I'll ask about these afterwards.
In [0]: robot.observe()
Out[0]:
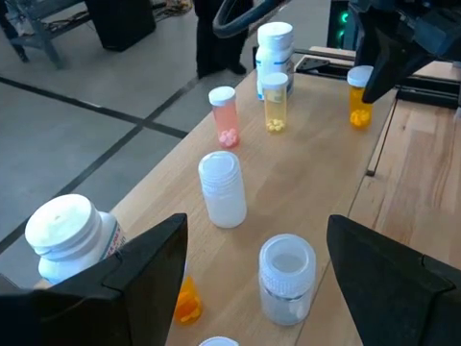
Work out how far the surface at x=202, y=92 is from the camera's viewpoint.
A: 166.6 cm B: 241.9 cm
B
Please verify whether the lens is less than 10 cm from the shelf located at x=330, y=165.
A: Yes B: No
B
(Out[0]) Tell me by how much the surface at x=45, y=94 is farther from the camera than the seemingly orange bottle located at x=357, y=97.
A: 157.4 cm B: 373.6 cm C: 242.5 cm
C
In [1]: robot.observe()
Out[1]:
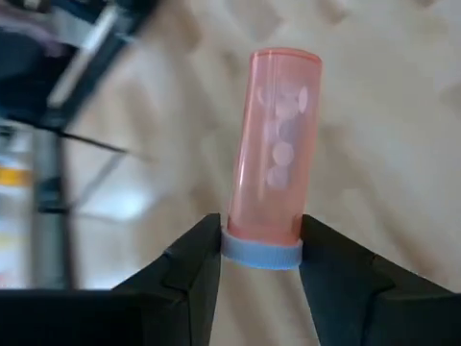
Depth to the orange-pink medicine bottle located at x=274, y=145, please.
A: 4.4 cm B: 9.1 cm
B
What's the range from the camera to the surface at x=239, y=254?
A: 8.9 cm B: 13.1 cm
A
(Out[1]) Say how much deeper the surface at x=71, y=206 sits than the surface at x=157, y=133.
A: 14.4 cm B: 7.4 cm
A
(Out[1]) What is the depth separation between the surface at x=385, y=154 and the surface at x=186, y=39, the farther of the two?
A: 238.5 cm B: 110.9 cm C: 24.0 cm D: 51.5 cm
C
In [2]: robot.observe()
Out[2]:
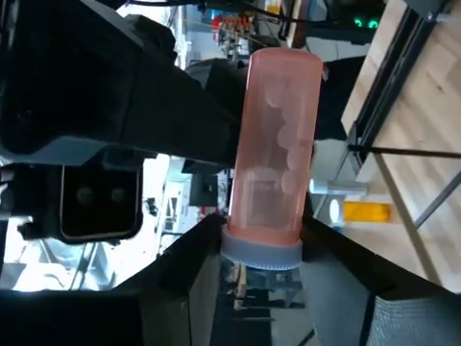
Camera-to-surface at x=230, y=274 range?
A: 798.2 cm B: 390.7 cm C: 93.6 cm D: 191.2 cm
B
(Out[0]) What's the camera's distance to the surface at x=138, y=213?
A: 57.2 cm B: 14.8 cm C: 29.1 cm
C
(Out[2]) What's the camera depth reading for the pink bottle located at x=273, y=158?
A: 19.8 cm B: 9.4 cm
B
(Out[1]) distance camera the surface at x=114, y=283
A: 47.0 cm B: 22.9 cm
A
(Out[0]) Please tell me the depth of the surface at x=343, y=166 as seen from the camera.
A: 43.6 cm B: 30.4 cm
B
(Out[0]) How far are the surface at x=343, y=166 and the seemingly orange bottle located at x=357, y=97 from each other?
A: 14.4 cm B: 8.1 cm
B
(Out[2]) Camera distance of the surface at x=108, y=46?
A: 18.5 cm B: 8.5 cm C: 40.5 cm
B
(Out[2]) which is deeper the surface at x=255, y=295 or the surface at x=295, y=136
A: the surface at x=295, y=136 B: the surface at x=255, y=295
B
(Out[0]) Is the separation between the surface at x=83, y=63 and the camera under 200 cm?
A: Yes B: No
B
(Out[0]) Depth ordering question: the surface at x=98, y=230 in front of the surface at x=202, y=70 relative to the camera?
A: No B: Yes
B
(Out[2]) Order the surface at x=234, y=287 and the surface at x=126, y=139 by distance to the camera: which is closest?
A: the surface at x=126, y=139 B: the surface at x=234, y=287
A
